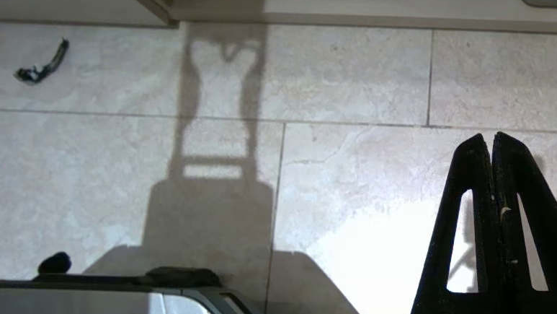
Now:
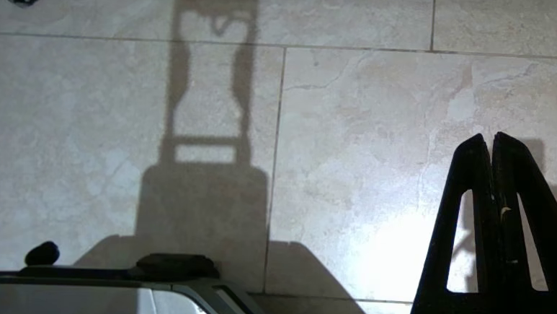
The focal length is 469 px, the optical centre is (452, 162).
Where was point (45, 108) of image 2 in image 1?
[47, 183]
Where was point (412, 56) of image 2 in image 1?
[409, 131]
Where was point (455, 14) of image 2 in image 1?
[450, 89]
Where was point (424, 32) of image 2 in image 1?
[421, 107]
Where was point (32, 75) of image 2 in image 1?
[36, 151]
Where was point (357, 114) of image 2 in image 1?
[354, 189]
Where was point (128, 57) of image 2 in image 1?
[131, 132]
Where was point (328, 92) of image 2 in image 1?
[326, 166]
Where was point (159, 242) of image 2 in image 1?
out of view
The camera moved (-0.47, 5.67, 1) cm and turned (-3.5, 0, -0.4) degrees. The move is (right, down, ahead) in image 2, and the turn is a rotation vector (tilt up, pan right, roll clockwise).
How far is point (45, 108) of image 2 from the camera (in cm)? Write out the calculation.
Same point in image 1: (47, 183)
Lens distortion: too large to triangulate
Estimated depth ≈ 59.1 cm
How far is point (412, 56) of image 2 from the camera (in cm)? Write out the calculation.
Same point in image 1: (409, 131)
Lens distortion: small
Without the rotation = (409, 131) rotated by (3.5, 0, 0.4) degrees = (409, 102)
Parallax in y = 102 − 56 = 46 px
Pixels from centre = 102 − 162 = -60 px
Depth = (focal length × move down − pixels from centre × move ahead) / parallax = (469 × 5.67 − (-60) × 1) / 46 = (2659.23 − (-60)) / 46 = 2719.23 / 46 = 59.1 cm
